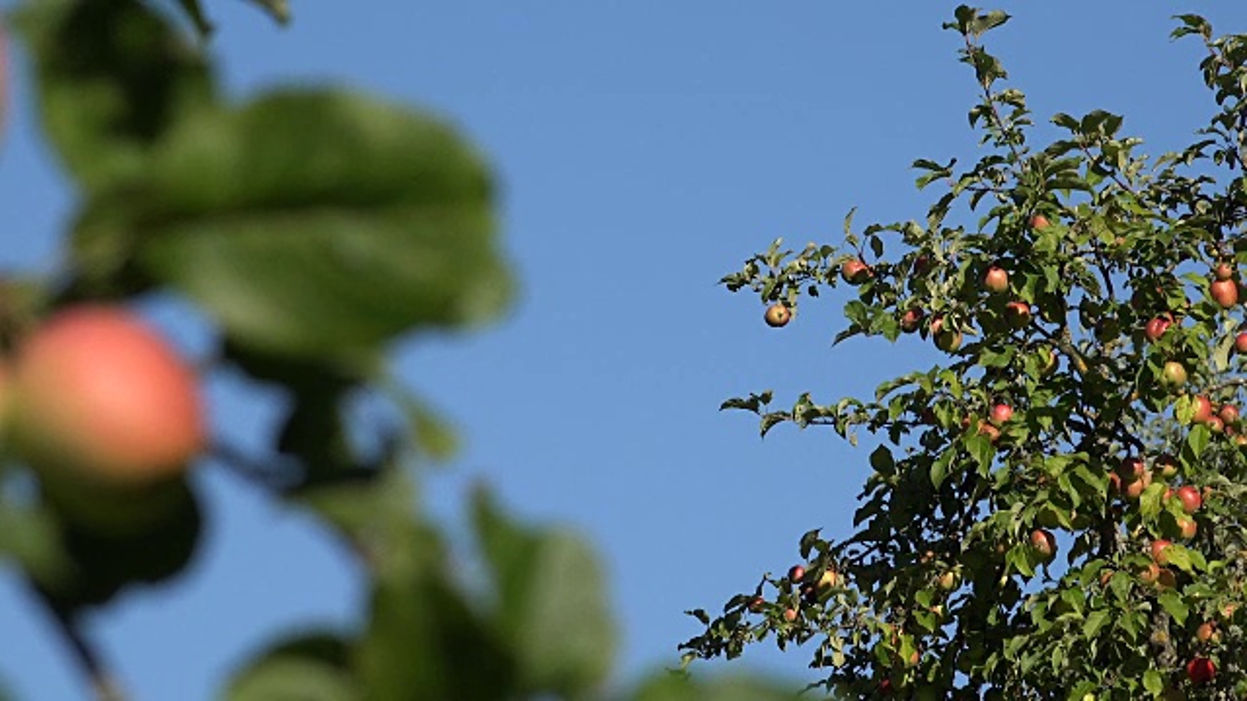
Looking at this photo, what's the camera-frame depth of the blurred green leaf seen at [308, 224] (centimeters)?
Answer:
The blurred green leaf seen at [308, 224] sits about 70.6 centimeters away.
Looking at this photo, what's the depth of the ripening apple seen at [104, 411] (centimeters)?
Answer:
The ripening apple seen at [104, 411] sits about 69.8 centimeters away.
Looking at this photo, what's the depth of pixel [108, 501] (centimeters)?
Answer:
Pixel [108, 501] sits about 72.8 centimeters away.
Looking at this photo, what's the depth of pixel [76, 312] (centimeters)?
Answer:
Pixel [76, 312] sits about 71.7 centimeters away.
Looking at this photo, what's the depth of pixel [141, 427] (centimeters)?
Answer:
Pixel [141, 427] sits about 69.8 centimeters away.
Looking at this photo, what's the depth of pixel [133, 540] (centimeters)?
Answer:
Pixel [133, 540] sits about 77.6 centimeters away.
